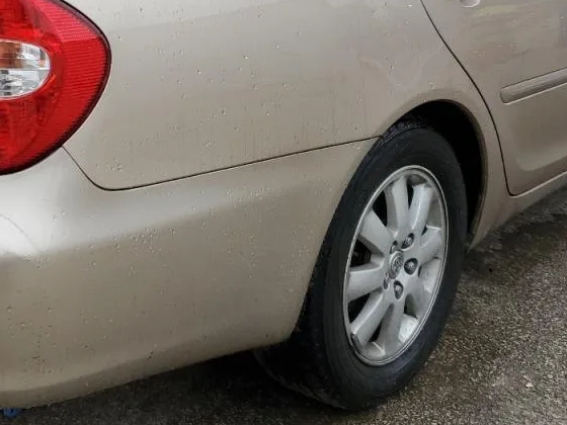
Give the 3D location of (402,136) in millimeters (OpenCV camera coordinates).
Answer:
(267, -174, 2345)

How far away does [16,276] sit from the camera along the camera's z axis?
1.64 meters

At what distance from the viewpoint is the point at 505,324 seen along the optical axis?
3.06 meters

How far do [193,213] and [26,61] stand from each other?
1.37 ft

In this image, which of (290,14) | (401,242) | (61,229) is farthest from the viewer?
(401,242)

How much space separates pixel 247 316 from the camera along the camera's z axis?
80.9 inches

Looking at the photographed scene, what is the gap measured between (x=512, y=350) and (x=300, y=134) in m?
1.19

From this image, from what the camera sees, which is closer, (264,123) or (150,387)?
(264,123)

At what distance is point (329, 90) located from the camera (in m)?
2.07

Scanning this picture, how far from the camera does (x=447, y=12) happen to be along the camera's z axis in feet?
7.86

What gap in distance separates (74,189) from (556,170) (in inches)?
73.9

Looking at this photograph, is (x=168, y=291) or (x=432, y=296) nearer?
(x=168, y=291)

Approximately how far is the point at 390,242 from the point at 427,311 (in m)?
0.31

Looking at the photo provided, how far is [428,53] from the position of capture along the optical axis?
234 centimetres

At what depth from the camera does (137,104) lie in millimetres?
1731

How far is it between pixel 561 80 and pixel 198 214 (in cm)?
147

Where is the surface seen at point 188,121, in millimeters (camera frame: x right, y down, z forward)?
(-168, -161, 1813)

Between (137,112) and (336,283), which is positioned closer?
(137,112)

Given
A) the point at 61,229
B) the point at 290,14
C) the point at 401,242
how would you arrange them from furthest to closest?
the point at 401,242
the point at 290,14
the point at 61,229

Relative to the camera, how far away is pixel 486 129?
8.72 ft

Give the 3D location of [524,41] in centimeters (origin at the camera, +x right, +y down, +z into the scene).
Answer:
(62, -44, 270)

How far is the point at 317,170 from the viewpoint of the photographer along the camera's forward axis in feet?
6.85

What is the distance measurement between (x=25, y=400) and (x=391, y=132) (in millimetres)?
1014
